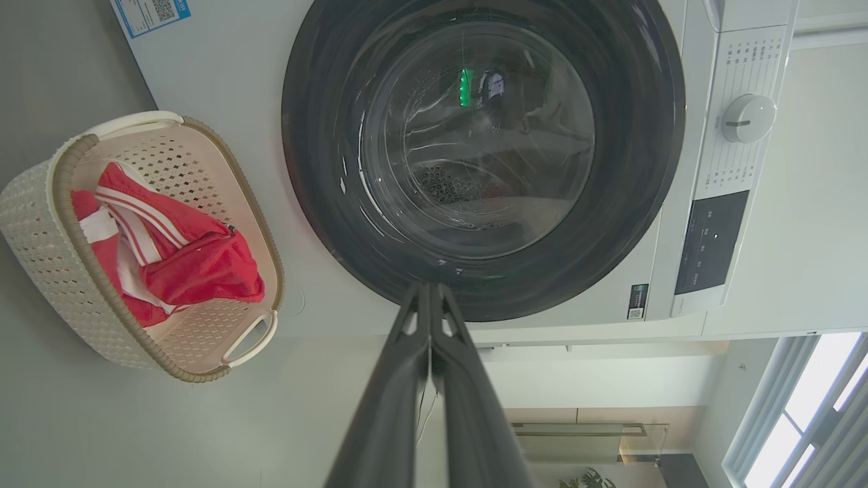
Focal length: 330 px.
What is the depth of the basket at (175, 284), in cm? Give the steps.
Actual span ~ 27.8 cm
Opposite edges: (80, 136), (230, 369)
Span in the image = sqrt((230 - 80)**2 + (369 - 136)**2) = 277 px
Distance from the camera = focal length * actual span / span in the image = 330 * 27.8 / 277 = 33.1 cm
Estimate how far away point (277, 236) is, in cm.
50.2
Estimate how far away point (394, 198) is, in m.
0.474
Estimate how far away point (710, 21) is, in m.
0.319
